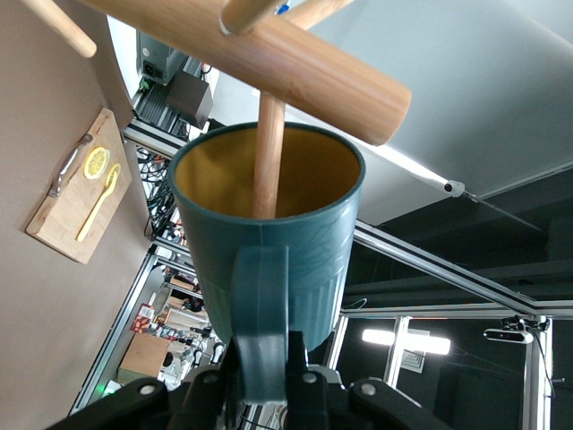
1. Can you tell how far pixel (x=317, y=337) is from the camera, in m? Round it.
Approx. 0.16 meters.
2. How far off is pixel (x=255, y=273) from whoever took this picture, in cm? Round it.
Approx. 11 centimeters.
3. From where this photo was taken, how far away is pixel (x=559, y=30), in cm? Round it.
Approx. 172 centimeters.
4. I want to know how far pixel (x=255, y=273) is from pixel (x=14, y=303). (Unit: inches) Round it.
Approx. 26 inches.
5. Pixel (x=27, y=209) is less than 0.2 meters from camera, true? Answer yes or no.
No.
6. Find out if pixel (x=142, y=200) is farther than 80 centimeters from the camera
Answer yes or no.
Yes.
